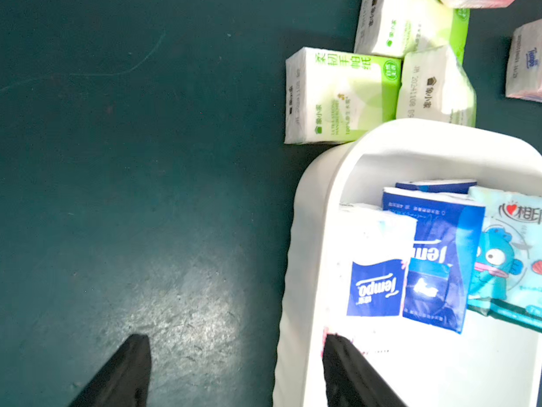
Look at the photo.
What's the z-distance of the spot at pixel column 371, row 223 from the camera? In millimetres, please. 160
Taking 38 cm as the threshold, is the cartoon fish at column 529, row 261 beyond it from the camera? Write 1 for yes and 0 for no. 0
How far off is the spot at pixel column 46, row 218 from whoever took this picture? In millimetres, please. 153
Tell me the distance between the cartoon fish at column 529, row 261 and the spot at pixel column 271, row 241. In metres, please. 0.144
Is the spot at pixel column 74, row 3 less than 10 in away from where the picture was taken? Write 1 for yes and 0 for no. 1
